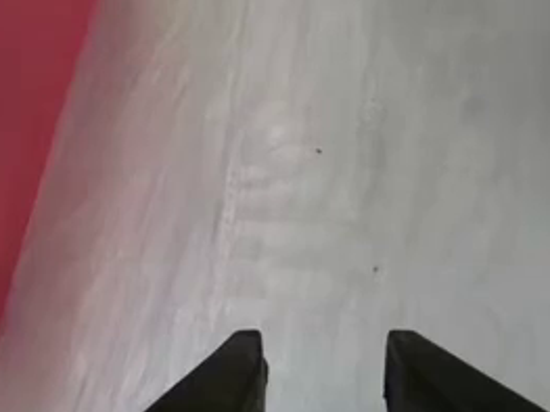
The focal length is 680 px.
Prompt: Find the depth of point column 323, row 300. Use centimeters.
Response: Around 18 centimeters.

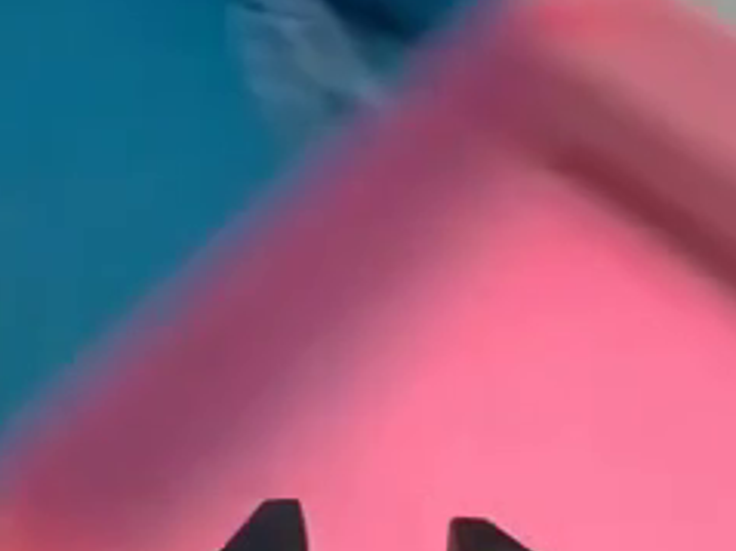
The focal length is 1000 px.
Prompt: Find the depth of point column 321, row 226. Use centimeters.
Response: Around 25 centimeters.

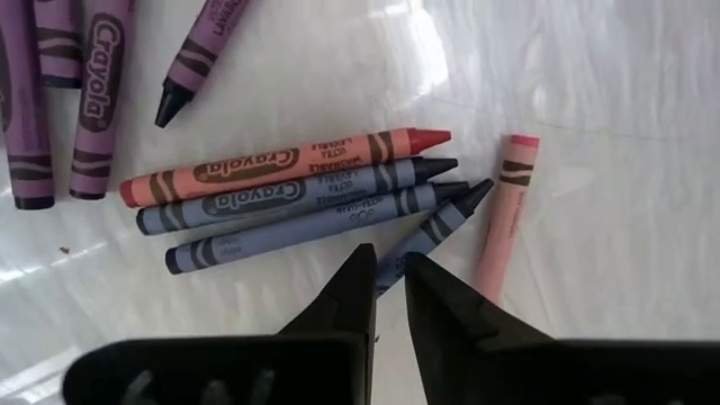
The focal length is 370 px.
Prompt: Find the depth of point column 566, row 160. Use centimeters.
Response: Around 13 centimeters.

